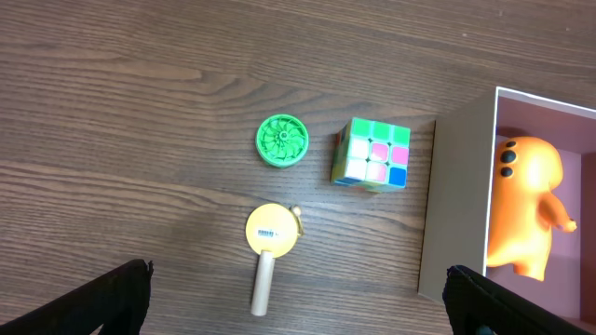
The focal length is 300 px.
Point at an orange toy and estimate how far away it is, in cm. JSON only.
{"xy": [528, 210], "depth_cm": 27.2}
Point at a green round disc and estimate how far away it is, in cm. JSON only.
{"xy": [282, 134], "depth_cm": 29.5}
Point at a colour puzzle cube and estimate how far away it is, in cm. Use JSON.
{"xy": [373, 142], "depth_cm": 27.0}
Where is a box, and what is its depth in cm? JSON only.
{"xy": [509, 113], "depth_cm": 28.7}
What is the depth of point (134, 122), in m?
0.300
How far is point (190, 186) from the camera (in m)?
0.297
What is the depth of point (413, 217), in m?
0.323
